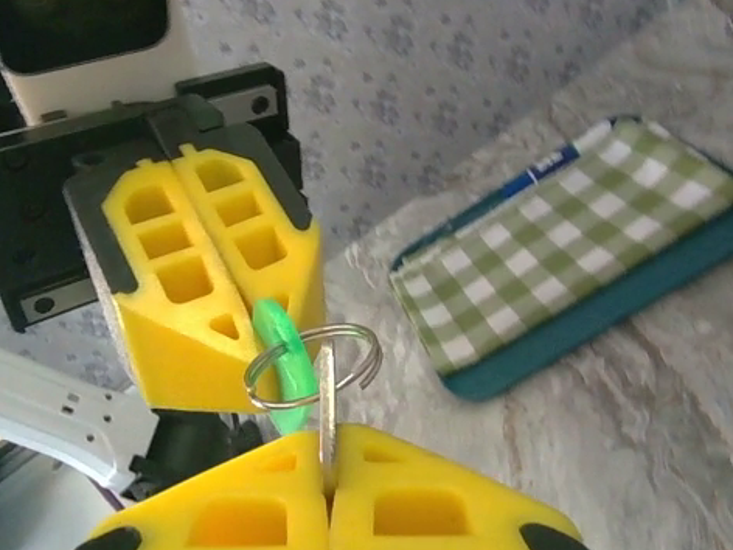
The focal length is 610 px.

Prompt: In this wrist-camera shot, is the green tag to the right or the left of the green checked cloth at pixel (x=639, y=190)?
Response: left

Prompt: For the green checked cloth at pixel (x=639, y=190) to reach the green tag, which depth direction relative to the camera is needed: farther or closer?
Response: closer

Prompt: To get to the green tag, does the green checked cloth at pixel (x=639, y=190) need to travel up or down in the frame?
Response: down

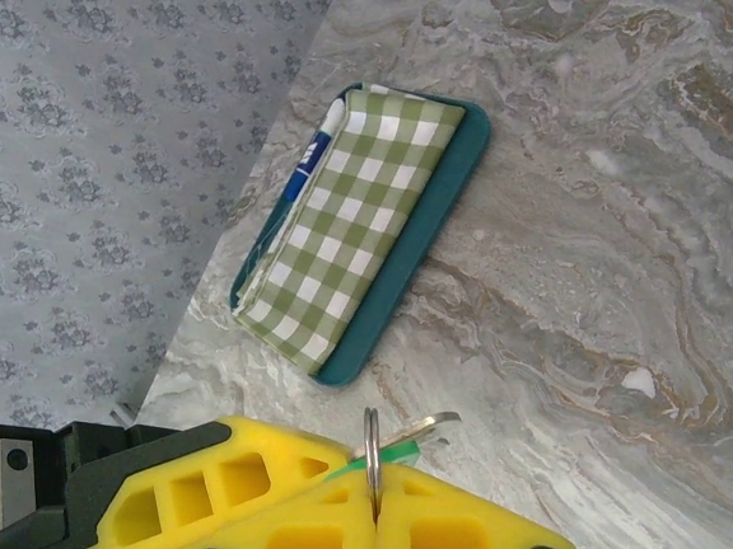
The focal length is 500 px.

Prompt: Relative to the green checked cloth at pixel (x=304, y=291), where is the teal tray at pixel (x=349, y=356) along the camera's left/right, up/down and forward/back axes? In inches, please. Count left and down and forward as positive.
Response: (-2.0, 2.5, -2.2)

